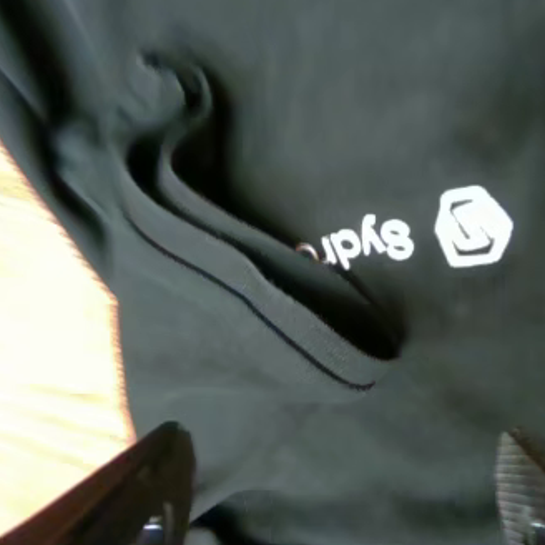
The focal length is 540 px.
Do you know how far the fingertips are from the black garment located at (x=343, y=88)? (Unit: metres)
0.107
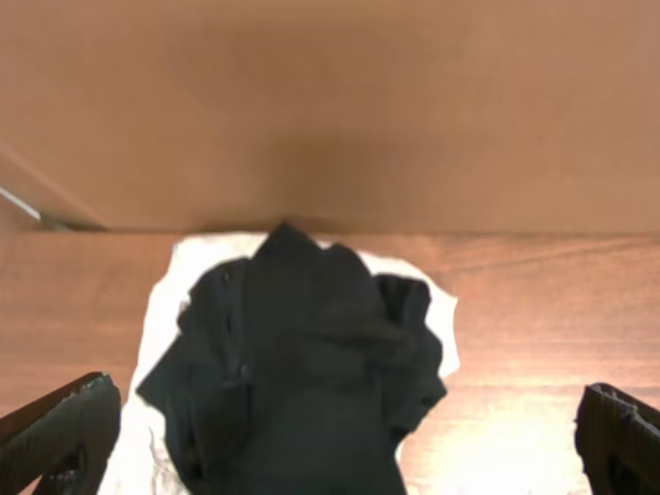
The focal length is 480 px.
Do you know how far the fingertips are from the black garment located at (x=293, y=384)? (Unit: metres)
0.257
